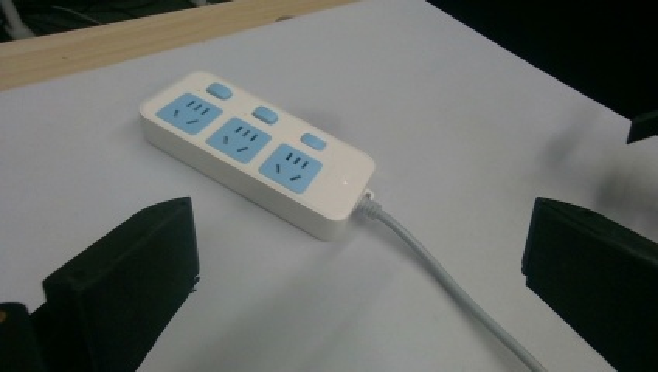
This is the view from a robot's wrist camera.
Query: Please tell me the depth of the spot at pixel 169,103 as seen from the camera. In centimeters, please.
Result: ~24.2 cm
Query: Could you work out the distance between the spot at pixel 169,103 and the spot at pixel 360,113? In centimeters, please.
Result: ~17.4 cm
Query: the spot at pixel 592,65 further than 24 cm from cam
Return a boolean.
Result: true
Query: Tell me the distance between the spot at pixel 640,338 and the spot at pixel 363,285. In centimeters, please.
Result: ~17.2 cm
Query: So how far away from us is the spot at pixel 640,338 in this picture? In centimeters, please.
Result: ~6.2 cm
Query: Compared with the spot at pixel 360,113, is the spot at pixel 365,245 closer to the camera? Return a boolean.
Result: true
